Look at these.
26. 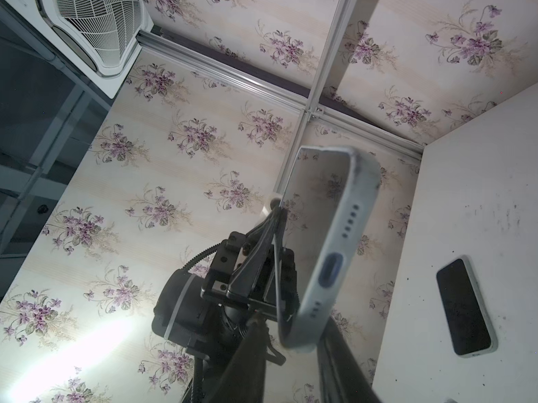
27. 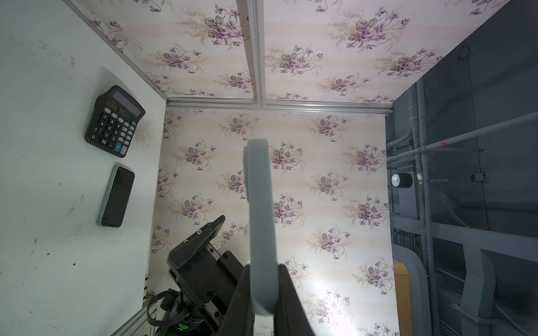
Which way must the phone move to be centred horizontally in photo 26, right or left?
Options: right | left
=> left
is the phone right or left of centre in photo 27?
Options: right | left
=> left
